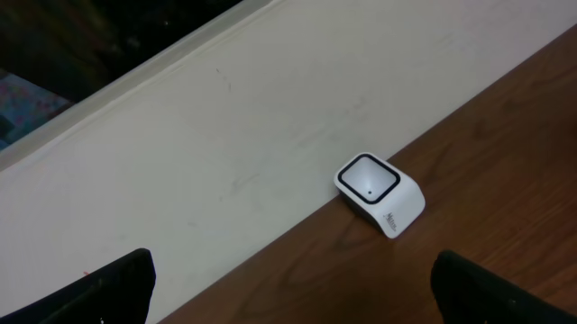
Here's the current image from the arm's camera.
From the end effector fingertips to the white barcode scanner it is 380 millimeters.
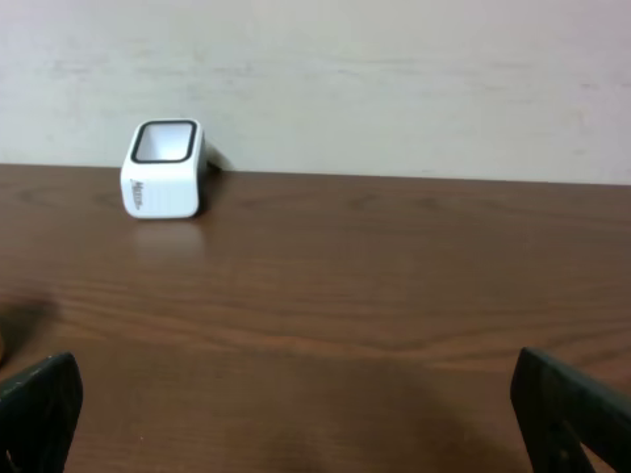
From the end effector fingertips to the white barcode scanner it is 422 millimeters.
